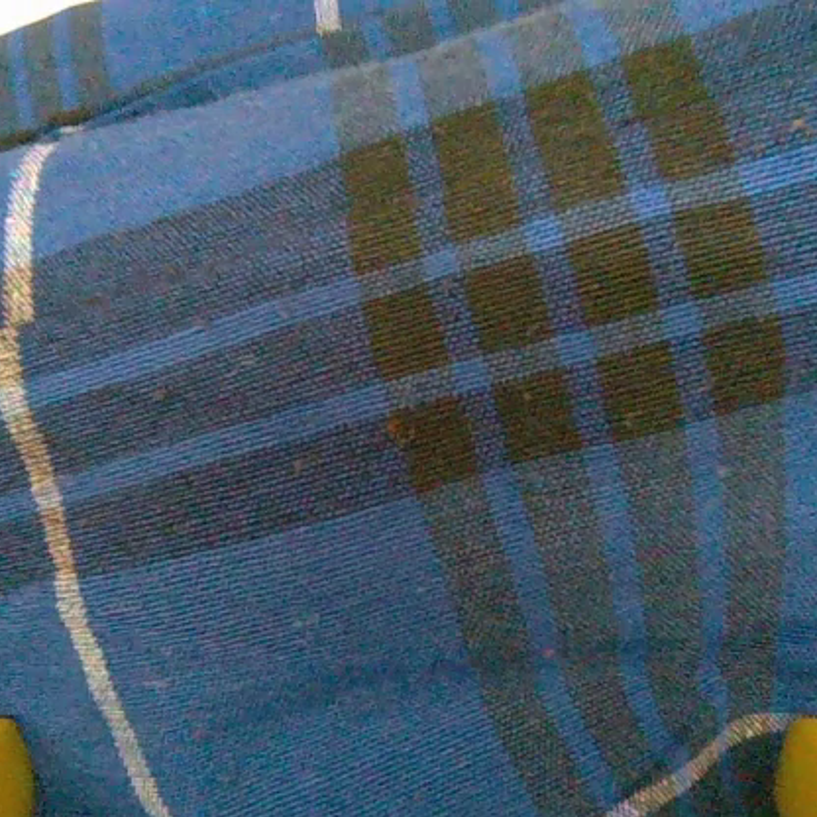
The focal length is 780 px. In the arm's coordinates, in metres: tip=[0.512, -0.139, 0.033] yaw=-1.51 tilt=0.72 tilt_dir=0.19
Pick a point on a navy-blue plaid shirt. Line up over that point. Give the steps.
Navy-blue plaid shirt: pixel (452, 393)
Where the gripper would land: (400, 758)
Error right in the picture ~ 0.008 m
Error up in the picture ~ 0.043 m
Picture right, in the arm's axes = (cos(yaw), sin(yaw)) = (cos(-1.51), sin(-1.51)) = (0.061, -0.998)
Picture up, in the arm's axes = (-sin(yaw), cos(yaw)) = (0.998, 0.061)
Move = error right * picture right + error up * picture up = 0.008 * (0.061, -0.998) + 0.043 * (0.998, 0.061) = (0.043, -0.005) m
Target = tip + move = (0.512, -0.139) + (0.043, -0.005) = (0.555, -0.144) m
Distance to move = sqrt(0.043**2 + (-0.005)**2) = 0.043 m
Lined up before moving (within 0.02 m)? 0.043 >= 0.02, so no
